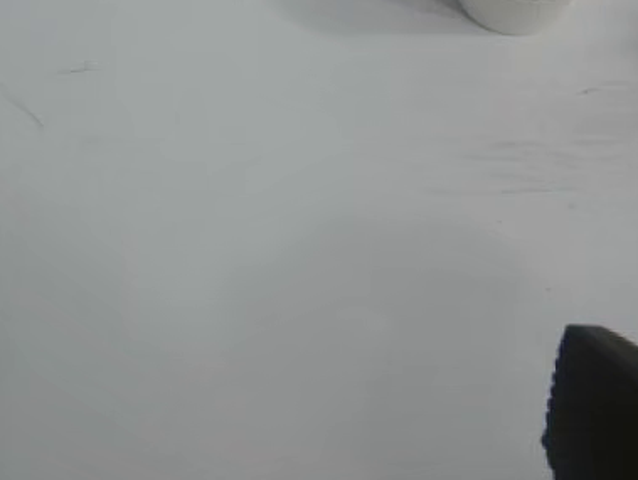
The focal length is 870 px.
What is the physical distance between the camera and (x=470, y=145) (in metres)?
0.44

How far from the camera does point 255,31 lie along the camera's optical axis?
18.25 inches

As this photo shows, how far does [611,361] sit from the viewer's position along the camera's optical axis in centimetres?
11.1

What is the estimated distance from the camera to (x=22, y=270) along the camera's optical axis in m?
0.40

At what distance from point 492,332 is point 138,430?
15.9 cm

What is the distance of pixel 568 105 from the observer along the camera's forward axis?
452mm

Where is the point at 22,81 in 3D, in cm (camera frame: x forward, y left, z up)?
(44.1, 15.5, 8.3)

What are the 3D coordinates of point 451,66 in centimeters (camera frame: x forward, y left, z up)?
(46.0, -7.0, 9.2)

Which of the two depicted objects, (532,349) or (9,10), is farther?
(9,10)

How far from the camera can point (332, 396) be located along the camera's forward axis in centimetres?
37.8

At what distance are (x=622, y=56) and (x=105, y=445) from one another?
0.33m

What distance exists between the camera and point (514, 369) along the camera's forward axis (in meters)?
0.39

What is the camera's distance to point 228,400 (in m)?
0.38

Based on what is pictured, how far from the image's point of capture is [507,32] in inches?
18.56

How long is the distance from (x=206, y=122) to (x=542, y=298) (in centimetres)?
18.2

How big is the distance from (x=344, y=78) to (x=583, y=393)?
1.154ft

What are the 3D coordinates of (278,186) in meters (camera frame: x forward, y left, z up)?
(0.422, 0.020, 0.026)

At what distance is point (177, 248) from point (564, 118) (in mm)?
206

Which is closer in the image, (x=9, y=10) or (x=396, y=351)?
(x=396, y=351)

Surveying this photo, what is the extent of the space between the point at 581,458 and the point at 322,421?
26.0 centimetres
